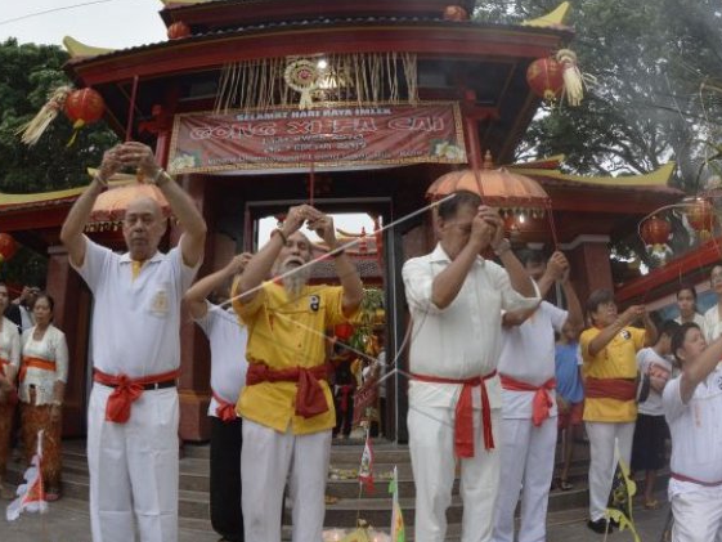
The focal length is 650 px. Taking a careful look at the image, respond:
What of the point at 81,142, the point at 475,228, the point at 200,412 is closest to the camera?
the point at 475,228

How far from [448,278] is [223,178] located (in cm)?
500

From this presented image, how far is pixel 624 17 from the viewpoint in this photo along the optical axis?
9497 millimetres

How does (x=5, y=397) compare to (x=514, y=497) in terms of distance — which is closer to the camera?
(x=514, y=497)

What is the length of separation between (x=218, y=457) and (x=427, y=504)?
5.52 ft

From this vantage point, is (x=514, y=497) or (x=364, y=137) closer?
(x=514, y=497)

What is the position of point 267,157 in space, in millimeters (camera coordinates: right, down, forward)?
(-926, -1112, 6418)

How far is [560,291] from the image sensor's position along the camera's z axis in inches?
304

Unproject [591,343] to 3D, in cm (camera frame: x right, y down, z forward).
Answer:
(153, 48, 441)

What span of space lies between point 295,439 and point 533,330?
164cm

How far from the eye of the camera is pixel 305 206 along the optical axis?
290cm

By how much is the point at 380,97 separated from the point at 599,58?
4915 millimetres

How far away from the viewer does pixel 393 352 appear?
702 cm

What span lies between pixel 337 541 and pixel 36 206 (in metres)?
5.59

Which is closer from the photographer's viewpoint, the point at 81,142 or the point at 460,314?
the point at 460,314

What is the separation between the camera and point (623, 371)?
4.59 m

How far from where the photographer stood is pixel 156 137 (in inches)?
305

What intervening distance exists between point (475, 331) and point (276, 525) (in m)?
1.30

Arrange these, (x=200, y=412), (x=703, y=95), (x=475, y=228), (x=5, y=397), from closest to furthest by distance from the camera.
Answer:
(x=475, y=228) → (x=703, y=95) → (x=5, y=397) → (x=200, y=412)

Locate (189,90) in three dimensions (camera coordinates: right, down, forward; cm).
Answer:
(-188, -198, 716)

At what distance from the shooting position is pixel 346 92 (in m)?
6.71

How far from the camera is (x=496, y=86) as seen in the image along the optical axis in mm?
7089

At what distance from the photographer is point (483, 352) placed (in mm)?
2931
